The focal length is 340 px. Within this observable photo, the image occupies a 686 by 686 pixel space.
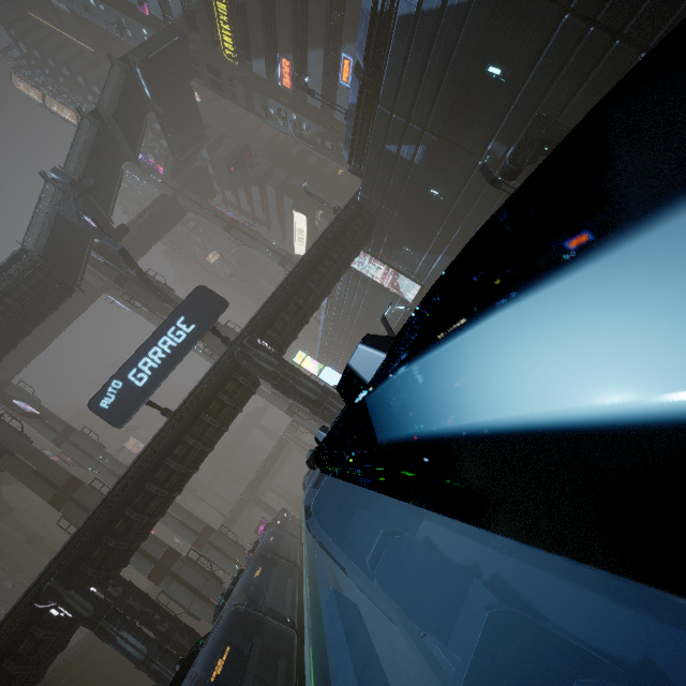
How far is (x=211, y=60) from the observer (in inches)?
1421

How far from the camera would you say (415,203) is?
854 inches

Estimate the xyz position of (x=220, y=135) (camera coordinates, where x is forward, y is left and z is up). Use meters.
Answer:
(50.28, 17.99, 30.40)

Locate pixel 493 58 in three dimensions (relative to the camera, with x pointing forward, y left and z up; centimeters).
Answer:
(1372, -602, 1138)

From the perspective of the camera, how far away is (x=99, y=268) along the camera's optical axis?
3081 centimetres

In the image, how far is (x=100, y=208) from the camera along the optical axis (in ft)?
98.2

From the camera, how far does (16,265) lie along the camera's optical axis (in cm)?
2416

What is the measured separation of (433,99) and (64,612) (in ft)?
94.1

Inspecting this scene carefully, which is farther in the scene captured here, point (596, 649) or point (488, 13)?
point (488, 13)

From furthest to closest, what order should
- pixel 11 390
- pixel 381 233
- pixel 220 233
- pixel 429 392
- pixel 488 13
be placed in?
pixel 220 233
pixel 11 390
pixel 381 233
pixel 488 13
pixel 429 392

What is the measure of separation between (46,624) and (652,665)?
21830 mm

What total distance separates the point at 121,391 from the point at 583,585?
18012 millimetres

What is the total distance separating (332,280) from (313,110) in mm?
23264

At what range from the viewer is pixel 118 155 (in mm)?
33125

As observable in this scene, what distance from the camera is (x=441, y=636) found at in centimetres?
259

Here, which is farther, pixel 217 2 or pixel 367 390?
pixel 217 2

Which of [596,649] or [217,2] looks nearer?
[596,649]

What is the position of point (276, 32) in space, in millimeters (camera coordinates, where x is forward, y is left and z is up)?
(28172, 5502, 25487)

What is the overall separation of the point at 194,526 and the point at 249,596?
2255cm

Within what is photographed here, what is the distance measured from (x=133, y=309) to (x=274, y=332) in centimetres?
2987

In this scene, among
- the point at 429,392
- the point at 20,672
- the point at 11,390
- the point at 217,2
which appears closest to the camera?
the point at 429,392

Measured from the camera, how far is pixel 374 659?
202cm

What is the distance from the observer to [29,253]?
2470cm
